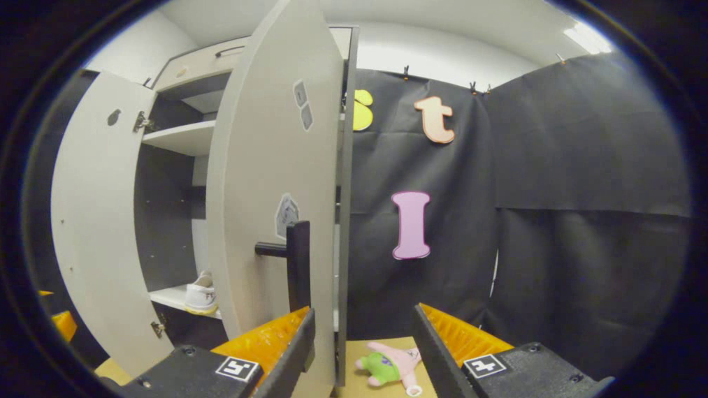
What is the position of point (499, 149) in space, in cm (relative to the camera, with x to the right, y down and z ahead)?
(66.0, -28.0, 85.3)

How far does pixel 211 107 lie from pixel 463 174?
3.385 ft

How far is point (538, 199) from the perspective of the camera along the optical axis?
64.7 centimetres

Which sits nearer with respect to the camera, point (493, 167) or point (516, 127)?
point (516, 127)

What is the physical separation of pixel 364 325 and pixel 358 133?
3.208 feet

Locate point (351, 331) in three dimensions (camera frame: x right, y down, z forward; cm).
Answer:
(-1.0, 68.6, 86.4)

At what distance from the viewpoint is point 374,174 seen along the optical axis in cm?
92.3

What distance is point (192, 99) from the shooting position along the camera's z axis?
458mm

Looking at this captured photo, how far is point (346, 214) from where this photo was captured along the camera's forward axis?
36.2cm

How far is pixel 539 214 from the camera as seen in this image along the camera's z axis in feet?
2.107

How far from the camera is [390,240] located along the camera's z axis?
90.5 cm

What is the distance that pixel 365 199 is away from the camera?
914mm

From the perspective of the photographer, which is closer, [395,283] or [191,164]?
[191,164]

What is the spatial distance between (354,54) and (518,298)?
1.124 meters

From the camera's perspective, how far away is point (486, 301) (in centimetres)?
88.8

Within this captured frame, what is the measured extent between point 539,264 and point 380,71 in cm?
119.6

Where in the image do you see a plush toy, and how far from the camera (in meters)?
[391, 368], 0.494 meters
